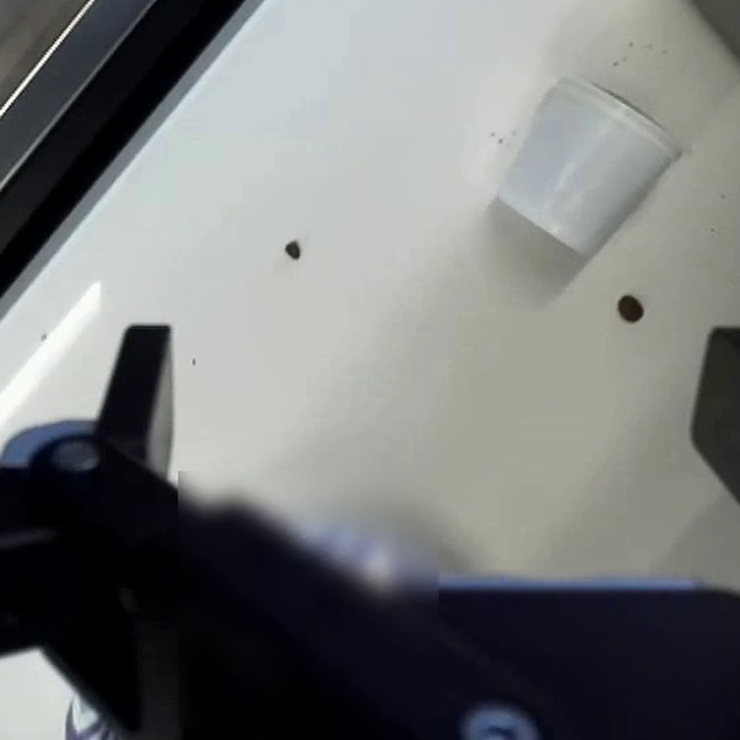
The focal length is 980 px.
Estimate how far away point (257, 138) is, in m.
0.327
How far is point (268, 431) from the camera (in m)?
0.348
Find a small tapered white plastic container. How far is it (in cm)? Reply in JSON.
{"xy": [585, 165], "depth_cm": 30.4}
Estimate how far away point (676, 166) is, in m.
0.352
